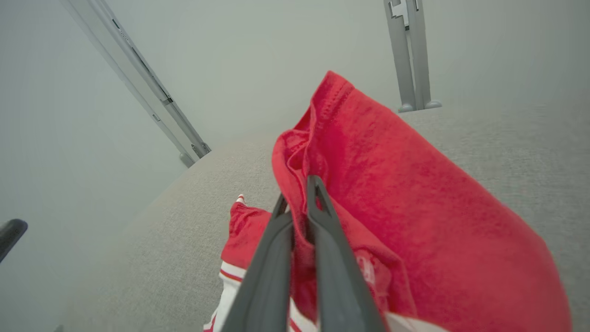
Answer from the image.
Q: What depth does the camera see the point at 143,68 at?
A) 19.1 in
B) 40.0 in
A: B)
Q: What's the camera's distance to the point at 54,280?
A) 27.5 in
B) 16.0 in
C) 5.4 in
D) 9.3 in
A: A)
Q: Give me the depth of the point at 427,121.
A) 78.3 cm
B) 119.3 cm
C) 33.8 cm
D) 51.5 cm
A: C)
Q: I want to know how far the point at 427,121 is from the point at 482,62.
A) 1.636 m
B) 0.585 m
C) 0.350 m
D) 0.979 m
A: C)
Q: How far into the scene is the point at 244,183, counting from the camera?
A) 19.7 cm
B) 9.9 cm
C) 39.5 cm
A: C)
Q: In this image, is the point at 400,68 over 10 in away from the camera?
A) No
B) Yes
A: B)
